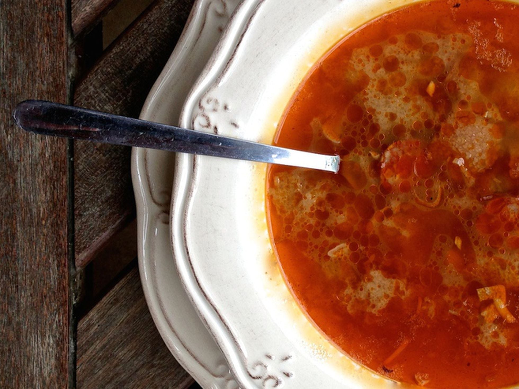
Distance between the chopped carrot strip located at (497, 301) and the metal spoon located at (155, 136) please
(Unit: millimeters) Answer: About 160 mm.
